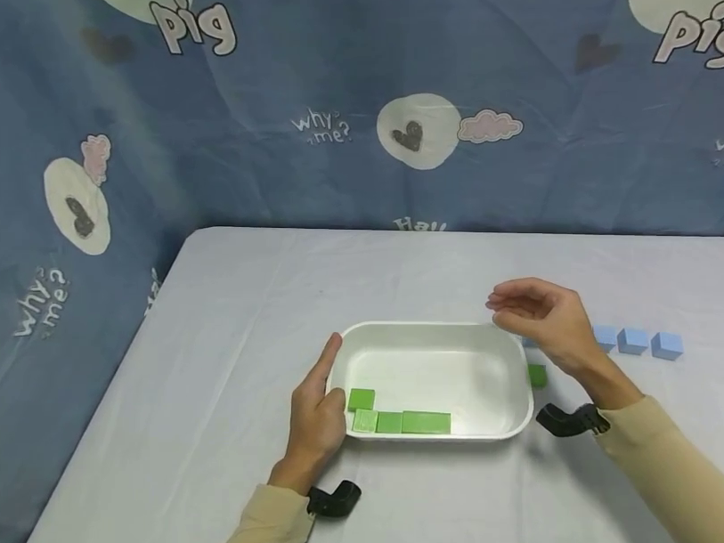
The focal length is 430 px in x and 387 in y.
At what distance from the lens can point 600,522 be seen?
0.450m

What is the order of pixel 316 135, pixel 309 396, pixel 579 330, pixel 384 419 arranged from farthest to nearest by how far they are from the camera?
pixel 316 135
pixel 384 419
pixel 309 396
pixel 579 330

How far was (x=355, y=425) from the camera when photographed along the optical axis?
0.537m

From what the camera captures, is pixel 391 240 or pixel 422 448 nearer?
pixel 422 448

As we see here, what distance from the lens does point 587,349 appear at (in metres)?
0.415

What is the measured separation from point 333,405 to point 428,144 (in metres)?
0.420

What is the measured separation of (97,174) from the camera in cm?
61.9

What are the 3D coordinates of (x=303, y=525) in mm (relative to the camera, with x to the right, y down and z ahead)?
(-57, 284, 446)

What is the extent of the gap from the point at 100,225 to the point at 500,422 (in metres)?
0.581

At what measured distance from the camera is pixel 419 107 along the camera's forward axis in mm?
575

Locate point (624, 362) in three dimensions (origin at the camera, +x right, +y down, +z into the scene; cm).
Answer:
(36.9, 14.3, 56.9)

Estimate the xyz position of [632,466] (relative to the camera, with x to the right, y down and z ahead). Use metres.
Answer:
(0.256, 0.205, 0.382)

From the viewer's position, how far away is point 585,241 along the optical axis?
724 mm

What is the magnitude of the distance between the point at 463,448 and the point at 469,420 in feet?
0.122

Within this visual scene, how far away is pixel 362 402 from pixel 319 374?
8.2 cm

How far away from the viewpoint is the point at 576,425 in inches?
16.62

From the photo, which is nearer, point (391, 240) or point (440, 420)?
point (440, 420)

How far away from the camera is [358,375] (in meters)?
0.584

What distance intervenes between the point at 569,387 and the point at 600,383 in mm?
144

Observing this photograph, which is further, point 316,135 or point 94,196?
point 316,135

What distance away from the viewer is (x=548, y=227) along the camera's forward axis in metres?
0.750

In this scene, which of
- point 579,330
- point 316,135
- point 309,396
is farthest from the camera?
point 316,135

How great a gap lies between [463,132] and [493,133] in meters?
0.044
